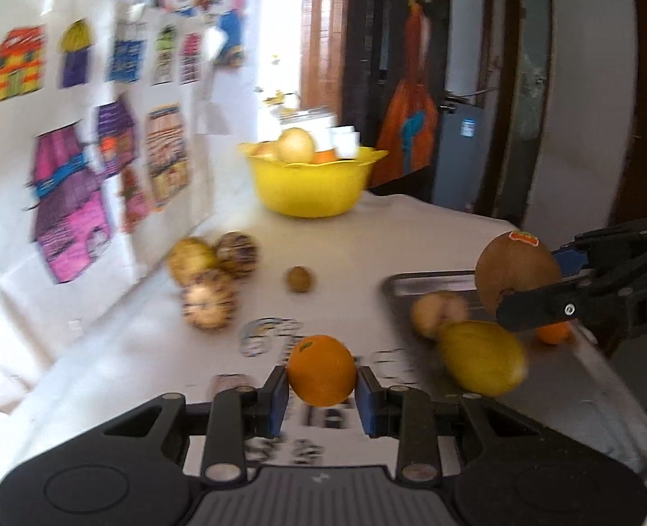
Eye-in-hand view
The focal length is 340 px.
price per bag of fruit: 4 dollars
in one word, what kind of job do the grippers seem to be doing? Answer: sorting
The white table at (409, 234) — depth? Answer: Approximately 0.476 metres.
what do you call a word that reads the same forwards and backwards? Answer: it's called a palindrome.
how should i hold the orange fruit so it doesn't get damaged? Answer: gently, from both sides
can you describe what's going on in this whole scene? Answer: a black gripper is holding a round orange fruit over a table with a white printed covering, and another black gripper on the right holds a brown fruit with a sticker over a metal tray. more round objects sit on the table, and there's a yellow bowl with things in it at the back. colorful pictures of houses hang along the left side.
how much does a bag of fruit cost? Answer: 4 dollars
